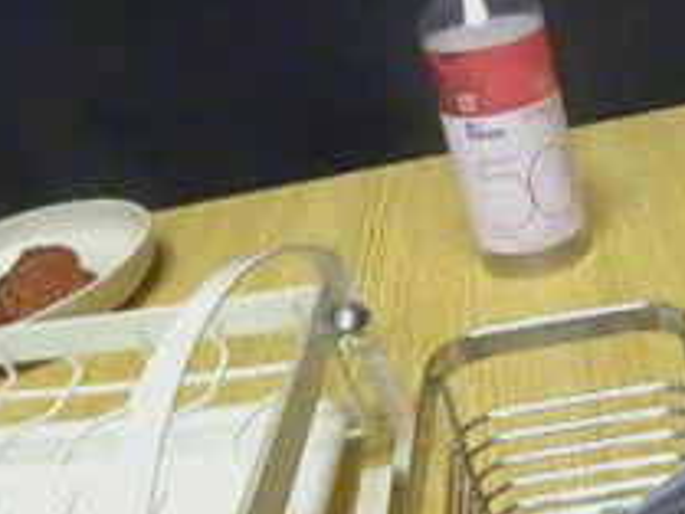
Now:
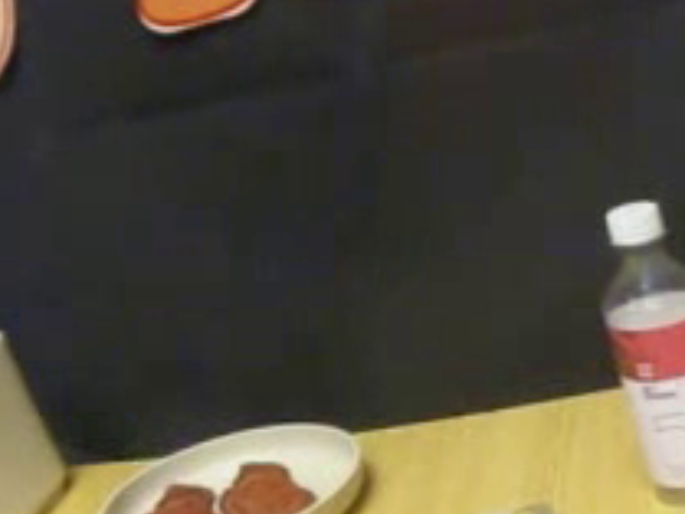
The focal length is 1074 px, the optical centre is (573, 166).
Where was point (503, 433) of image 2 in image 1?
[318, 204]
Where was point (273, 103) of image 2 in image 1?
out of view
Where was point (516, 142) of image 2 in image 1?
out of view
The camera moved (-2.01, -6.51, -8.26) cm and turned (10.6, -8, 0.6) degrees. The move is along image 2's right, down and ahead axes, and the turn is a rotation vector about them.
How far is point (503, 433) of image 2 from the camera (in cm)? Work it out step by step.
In image 1: (318, 204)
Lens distortion: too large to triangulate
Depth by eye ≈ 73.3 cm
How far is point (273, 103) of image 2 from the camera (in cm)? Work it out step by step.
In image 1: out of view, so can't triangulate
Depth by eye ≈ 83.2 cm
